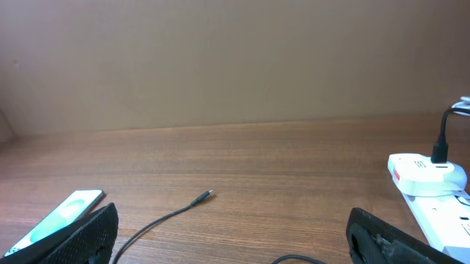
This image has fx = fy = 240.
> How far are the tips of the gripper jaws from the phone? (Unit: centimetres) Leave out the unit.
43.8
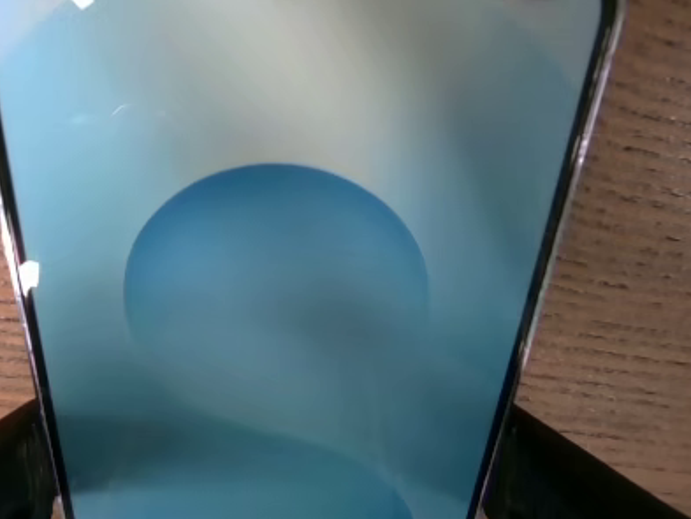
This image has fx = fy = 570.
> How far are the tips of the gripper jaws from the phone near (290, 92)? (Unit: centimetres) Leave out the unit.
5.8
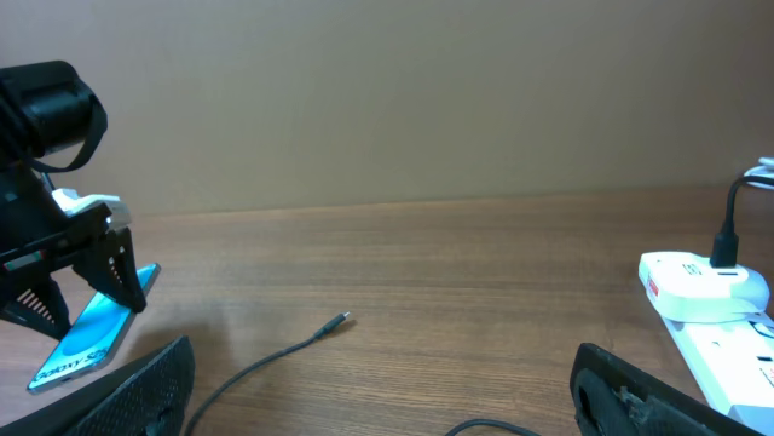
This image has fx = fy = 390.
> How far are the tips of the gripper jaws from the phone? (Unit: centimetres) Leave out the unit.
34.1
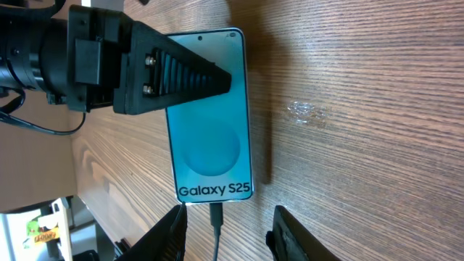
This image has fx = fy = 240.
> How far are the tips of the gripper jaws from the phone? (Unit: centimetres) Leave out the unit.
10.8
